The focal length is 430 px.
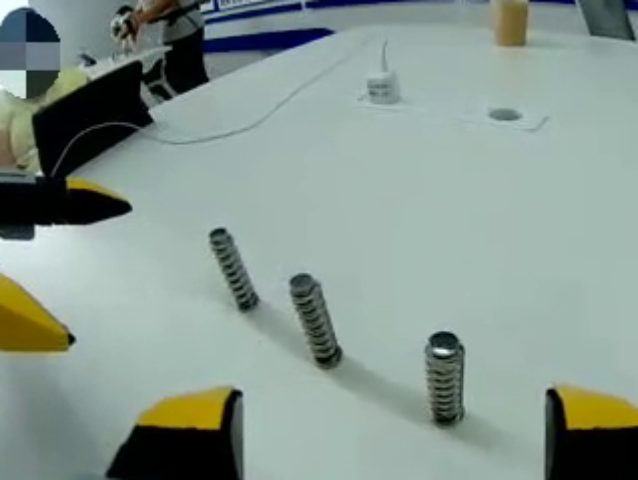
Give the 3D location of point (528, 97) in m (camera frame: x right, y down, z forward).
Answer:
(0.269, -0.184, 0.477)

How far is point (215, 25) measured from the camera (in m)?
3.653

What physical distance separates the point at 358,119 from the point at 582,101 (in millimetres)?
294

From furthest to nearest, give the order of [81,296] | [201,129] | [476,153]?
1. [201,129]
2. [476,153]
3. [81,296]

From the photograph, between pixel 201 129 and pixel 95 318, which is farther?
pixel 201 129

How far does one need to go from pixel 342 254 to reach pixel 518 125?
267 mm

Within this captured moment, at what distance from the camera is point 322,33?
2820 millimetres

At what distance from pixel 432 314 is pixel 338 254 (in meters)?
0.090

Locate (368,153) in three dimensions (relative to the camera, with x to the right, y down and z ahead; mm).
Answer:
(50, -89, 426)

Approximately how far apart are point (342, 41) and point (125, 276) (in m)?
0.895

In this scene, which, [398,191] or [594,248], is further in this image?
[398,191]

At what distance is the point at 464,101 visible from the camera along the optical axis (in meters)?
0.499

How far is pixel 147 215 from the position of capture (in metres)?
0.416

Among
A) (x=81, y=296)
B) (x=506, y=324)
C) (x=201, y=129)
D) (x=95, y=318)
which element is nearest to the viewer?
(x=506, y=324)

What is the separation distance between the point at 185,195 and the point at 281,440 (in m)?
0.307

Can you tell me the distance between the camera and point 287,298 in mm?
276

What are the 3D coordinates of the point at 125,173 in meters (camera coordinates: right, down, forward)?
(-0.273, -0.084, 0.541)

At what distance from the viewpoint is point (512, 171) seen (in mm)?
340

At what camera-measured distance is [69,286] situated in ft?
1.120

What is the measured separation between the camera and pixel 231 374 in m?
0.233

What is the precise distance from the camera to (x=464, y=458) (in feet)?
0.530

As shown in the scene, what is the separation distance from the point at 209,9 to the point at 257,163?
389.1 centimetres

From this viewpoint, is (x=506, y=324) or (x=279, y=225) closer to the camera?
(x=506, y=324)
